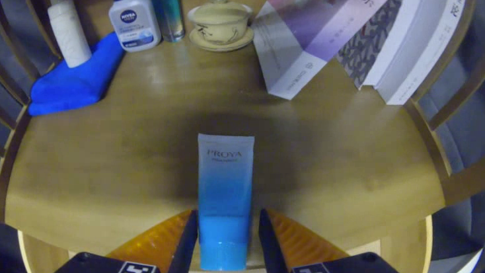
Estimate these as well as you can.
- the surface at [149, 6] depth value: 201 mm
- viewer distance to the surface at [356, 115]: 206 mm
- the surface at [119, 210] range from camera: 145 mm
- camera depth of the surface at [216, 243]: 113 mm
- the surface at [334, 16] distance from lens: 125 mm
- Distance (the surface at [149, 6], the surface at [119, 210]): 268 mm
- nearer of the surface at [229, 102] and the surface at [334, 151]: the surface at [334, 151]
